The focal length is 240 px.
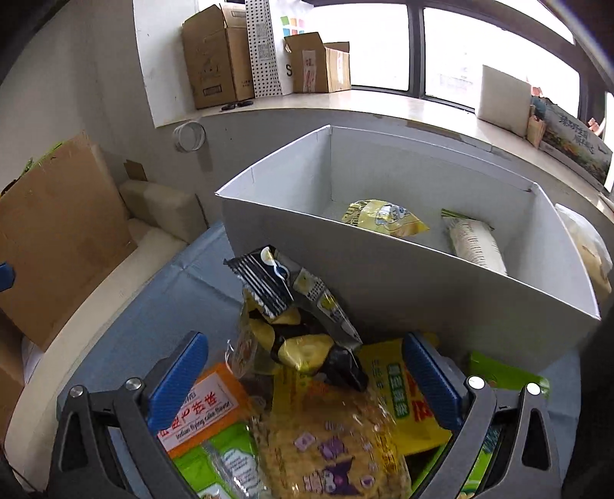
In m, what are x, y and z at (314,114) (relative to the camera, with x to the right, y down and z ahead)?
(0.022, -0.265, 0.353)

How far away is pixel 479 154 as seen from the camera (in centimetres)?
24.9

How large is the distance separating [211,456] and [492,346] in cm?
20.5

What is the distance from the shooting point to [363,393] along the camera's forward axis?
0.12 m

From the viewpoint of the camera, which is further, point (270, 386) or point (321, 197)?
point (321, 197)

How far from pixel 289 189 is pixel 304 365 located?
0.596 ft

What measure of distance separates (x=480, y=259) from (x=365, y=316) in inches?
5.29

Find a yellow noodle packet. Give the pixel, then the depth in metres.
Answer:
(330, 441), 0.104 metres

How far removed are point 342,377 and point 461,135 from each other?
14.11 inches

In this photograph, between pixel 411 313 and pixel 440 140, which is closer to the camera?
pixel 411 313

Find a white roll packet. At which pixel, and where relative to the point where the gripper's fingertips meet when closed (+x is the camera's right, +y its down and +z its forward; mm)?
(474, 240), offset (179, -63, 70)

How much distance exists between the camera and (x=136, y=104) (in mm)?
545

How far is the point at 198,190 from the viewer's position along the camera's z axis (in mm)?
693

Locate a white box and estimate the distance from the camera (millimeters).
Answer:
[384, 276], 124 millimeters

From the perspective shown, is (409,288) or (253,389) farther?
(253,389)

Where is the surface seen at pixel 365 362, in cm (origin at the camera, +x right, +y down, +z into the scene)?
(4.2, 6.4, 14.3)

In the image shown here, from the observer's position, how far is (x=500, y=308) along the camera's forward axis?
93mm

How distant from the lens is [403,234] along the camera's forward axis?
0.23 metres

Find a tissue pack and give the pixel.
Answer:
[591,246]

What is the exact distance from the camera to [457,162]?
214mm

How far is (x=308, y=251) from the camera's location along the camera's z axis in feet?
0.47
